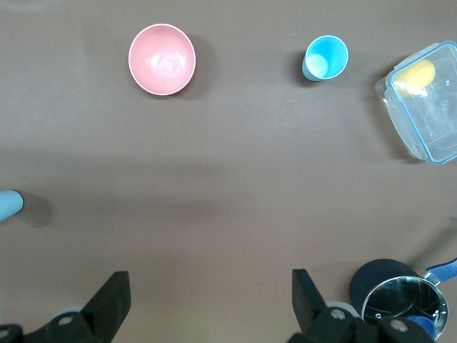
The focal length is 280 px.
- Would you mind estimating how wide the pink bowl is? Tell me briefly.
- 5.2 inches or so.
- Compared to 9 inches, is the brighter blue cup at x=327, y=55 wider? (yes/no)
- no
